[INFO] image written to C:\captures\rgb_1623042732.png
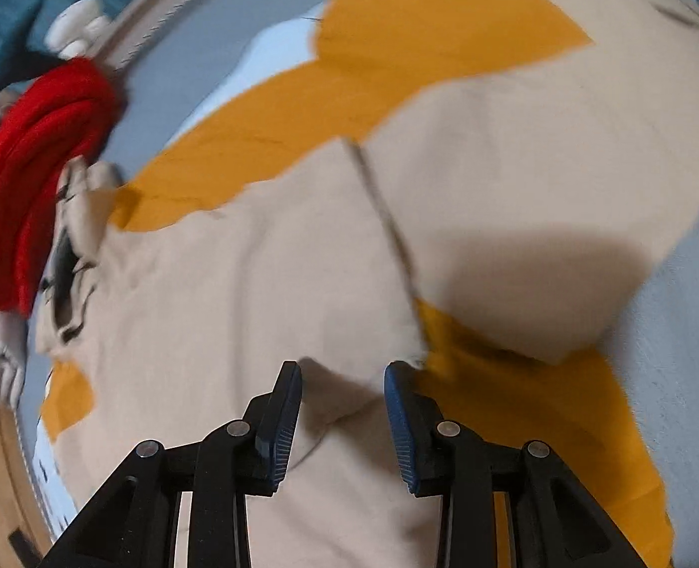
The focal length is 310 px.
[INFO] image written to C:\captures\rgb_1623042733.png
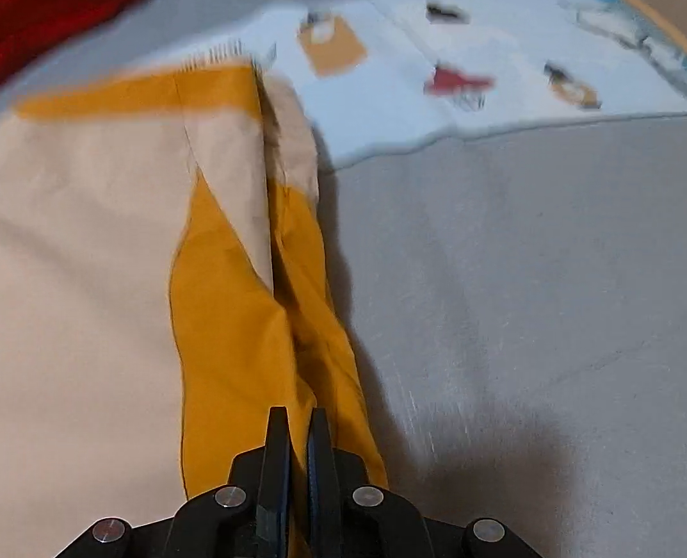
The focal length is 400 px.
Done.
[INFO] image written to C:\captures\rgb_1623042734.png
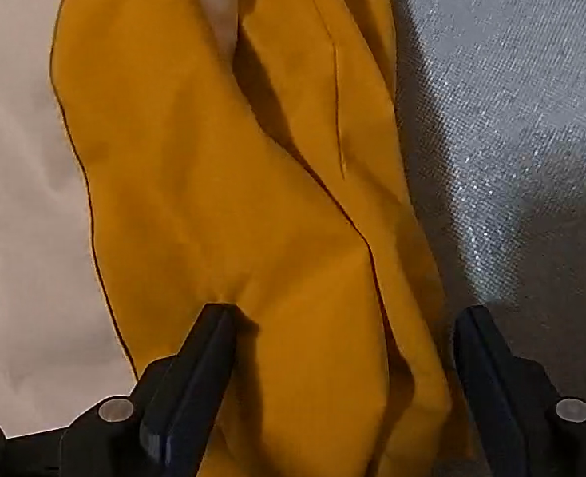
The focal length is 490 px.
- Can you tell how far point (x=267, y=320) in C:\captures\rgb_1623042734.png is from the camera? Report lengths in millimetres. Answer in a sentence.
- The estimated depth of point (x=267, y=320) in C:\captures\rgb_1623042734.png from the camera is 114 mm.
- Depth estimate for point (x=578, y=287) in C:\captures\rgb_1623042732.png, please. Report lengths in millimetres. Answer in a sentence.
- Point (x=578, y=287) in C:\captures\rgb_1623042732.png has a depth from the camera of 86 mm.
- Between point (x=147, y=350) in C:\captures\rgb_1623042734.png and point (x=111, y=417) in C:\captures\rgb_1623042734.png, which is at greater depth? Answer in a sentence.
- Of point (x=147, y=350) in C:\captures\rgb_1623042734.png and point (x=111, y=417) in C:\captures\rgb_1623042734.png, the camera is farther from point (x=147, y=350) in C:\captures\rgb_1623042734.png.
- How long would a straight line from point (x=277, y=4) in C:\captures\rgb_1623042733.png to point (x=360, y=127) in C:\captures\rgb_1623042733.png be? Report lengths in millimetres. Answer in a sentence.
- The vector from point (x=277, y=4) in C:\captures\rgb_1623042733.png to point (x=360, y=127) in C:\captures\rgb_1623042733.png has a length of 314 mm.
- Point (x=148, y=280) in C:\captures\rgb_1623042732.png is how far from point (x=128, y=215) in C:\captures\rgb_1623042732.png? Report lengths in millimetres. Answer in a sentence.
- Between point (x=128, y=215) in C:\captures\rgb_1623042732.png and point (x=148, y=280) in C:\captures\rgb_1623042732.png, the distance is 75 mm.
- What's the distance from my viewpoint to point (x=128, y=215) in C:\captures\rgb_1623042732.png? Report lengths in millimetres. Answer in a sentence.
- The image puts point (x=128, y=215) in C:\captures\rgb_1623042732.png at a depth of 220 mm.
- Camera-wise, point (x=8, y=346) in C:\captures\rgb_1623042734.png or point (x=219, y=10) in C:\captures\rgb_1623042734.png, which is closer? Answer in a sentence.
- Of point (x=219, y=10) in C:\captures\rgb_1623042734.png and point (x=8, y=346) in C:\captures\rgb_1623042734.png, the one nearer the lens is point (x=219, y=10) in C:\captures\rgb_1623042734.png.
